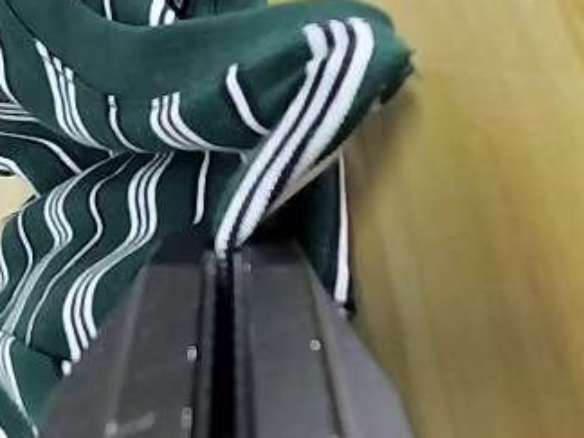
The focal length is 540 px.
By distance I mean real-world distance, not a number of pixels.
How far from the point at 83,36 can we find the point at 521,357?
0.371ft

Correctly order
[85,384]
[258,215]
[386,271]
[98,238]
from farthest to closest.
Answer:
1. [98,238]
2. [386,271]
3. [258,215]
4. [85,384]

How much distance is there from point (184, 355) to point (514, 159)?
69 mm

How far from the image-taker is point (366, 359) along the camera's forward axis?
0.223 ft

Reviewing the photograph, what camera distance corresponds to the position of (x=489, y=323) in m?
0.100

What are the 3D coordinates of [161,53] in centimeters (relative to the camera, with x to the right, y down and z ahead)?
(-2.8, -3.5, 11.1)

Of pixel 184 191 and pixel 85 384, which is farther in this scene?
pixel 184 191

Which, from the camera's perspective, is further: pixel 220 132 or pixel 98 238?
pixel 98 238

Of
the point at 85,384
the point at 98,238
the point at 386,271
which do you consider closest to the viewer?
the point at 85,384

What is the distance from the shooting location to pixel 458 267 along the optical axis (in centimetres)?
10.5

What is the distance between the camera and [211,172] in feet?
0.382

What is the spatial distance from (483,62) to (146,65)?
69 millimetres

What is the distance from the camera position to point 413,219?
11.2 cm

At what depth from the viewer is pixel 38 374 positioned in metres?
0.134

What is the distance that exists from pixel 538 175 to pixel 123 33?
89 mm

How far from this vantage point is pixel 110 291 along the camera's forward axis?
0.127 metres

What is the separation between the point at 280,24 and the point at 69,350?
9.3 cm

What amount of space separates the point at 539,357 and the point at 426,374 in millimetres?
19

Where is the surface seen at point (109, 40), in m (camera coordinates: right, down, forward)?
(-0.043, -0.042, 0.121)

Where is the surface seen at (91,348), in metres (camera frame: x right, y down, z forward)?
(-0.025, 0.016, 0.065)

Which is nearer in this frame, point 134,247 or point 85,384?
point 85,384

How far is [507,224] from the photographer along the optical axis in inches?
3.99

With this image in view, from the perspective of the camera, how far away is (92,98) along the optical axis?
12.4 centimetres
